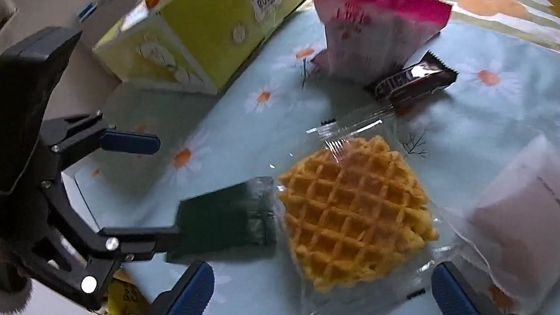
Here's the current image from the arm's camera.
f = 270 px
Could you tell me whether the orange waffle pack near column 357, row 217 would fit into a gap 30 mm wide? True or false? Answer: false
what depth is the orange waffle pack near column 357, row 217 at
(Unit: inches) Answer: I'd estimate 5.5 in.
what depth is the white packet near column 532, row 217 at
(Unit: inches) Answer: Looks like 4.1 in.
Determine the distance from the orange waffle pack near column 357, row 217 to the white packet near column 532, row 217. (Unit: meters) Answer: Approximately 0.097 m.
